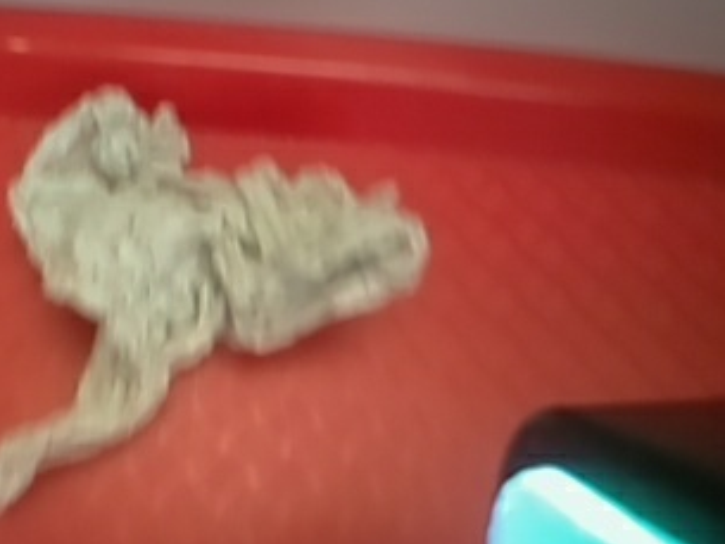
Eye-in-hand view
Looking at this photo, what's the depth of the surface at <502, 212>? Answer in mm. 176 millimeters
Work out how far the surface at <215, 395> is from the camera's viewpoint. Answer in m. 0.152 meters
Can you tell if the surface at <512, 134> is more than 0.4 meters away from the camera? No
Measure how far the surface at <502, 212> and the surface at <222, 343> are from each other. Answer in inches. 2.6 inches
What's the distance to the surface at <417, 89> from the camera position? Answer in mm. 168 millimeters
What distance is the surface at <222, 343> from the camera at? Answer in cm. 15.5 centimeters
